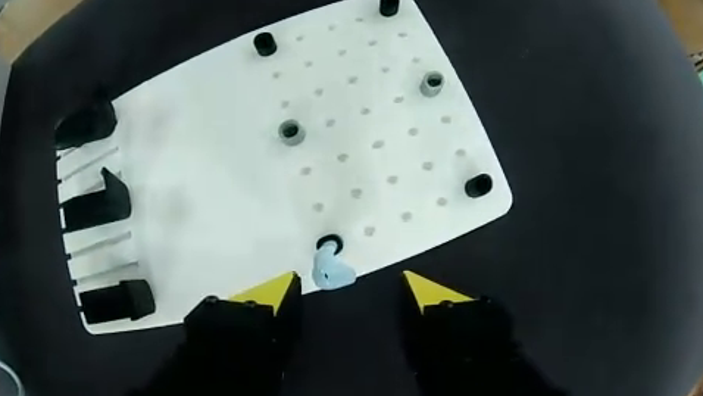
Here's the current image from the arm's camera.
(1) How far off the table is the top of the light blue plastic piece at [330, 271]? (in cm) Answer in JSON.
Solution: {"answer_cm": 3.9}
